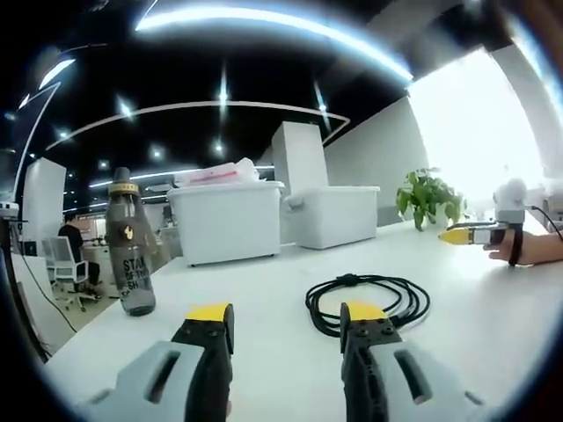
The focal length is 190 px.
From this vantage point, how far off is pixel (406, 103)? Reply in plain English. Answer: From the lens, pixel (406, 103) is about 2.07m away.
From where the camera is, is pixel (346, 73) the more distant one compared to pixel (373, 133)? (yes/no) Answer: No.
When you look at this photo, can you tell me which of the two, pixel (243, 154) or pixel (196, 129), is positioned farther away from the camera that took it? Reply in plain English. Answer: Looking at pixel (243, 154) and pixel (196, 129), the one further back is pixel (243, 154).
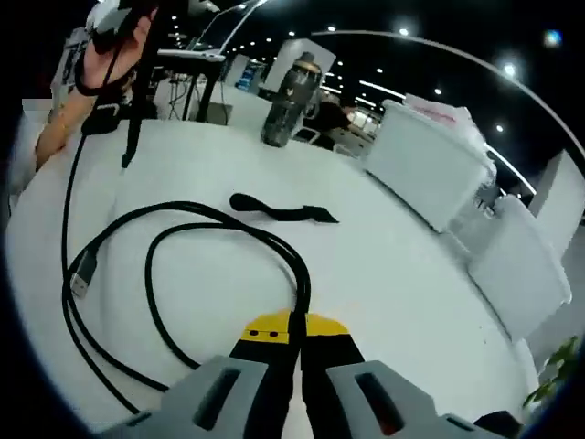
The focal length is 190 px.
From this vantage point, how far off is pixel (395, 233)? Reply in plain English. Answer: From the lens, pixel (395, 233) is about 0.32m away.
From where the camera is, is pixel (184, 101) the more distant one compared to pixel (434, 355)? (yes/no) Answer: Yes.
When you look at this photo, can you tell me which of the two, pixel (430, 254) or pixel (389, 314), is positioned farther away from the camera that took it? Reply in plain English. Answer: Looking at pixel (430, 254) and pixel (389, 314), the one further back is pixel (430, 254).
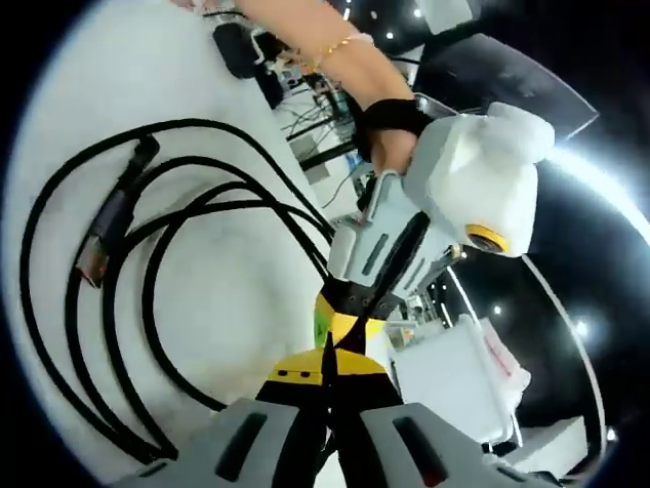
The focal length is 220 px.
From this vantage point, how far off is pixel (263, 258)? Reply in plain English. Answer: From the lens, pixel (263, 258) is about 0.15m away.
